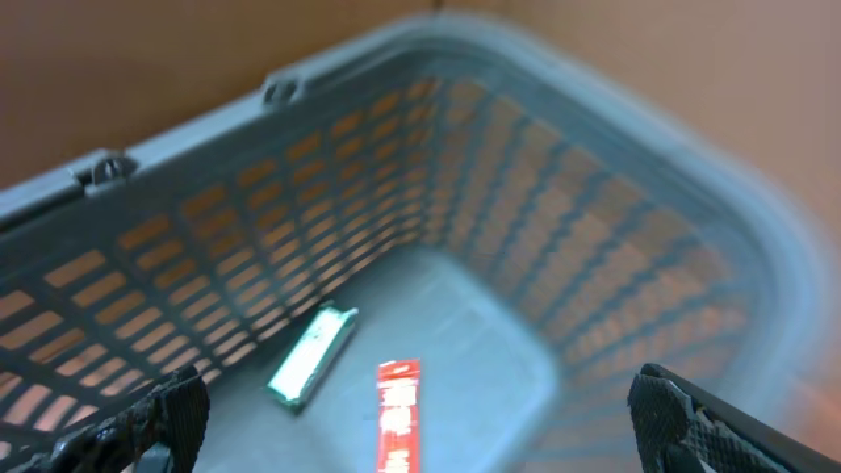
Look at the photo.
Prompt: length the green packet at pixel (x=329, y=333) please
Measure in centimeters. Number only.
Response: 9.6

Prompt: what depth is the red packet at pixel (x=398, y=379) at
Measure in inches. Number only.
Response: 16.2

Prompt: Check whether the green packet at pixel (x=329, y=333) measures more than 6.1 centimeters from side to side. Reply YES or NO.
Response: NO.

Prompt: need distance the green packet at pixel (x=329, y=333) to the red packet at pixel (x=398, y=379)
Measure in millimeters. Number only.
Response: 80

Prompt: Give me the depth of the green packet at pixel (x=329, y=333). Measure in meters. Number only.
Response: 0.410

